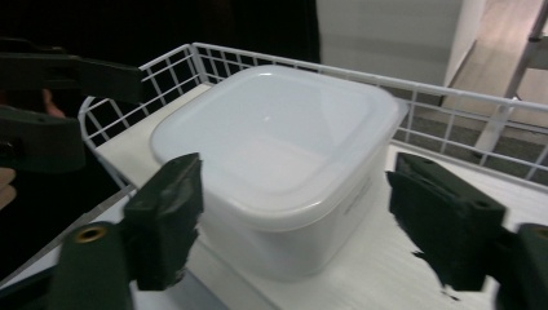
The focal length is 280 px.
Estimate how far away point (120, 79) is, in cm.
19.2
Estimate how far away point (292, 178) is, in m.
0.13
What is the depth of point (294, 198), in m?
0.12
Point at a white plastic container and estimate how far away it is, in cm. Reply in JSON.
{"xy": [288, 129], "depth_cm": 15.5}
